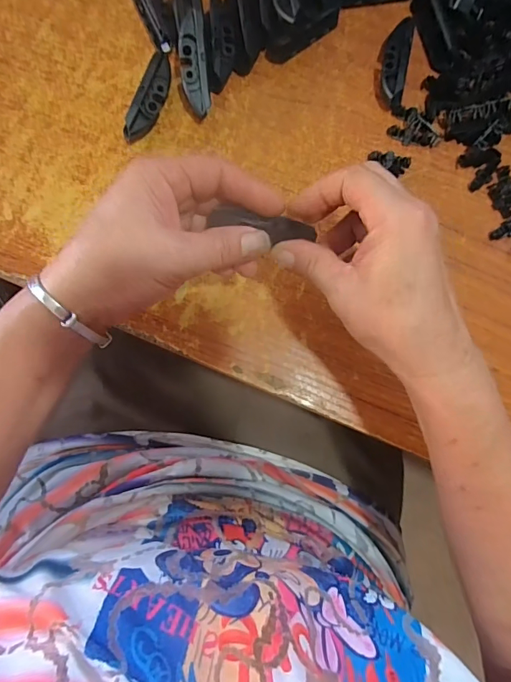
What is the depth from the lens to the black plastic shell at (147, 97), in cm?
34.0
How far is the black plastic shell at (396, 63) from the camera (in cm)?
35.9
